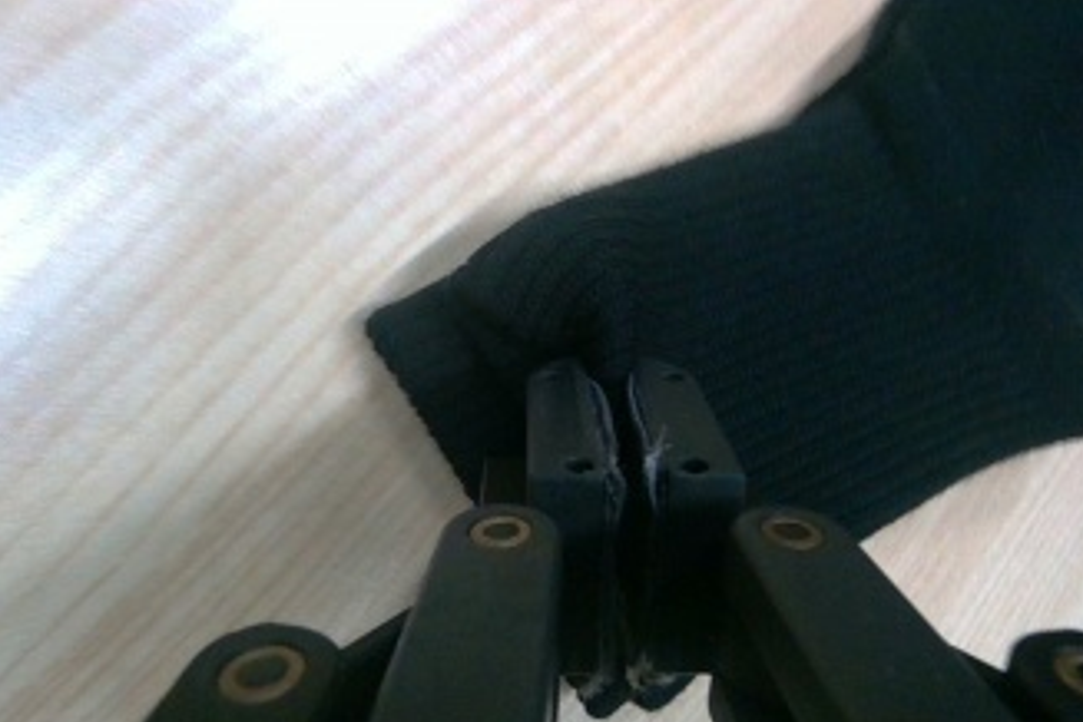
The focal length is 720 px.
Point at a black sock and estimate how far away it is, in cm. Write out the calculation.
Position in the image: (859, 263)
Opposite edges: (780, 131), (976, 469)
Apparent span = √((976 - 780)² + (469 - 131)²) = 391 px
Physical span ≈ 7.5 cm
Distance from the camera = focal length · physical span / apparent span = 720 · 7.5 / 391 = 13.8 cm
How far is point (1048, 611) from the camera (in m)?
0.163
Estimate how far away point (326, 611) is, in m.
0.107
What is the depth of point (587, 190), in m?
0.124
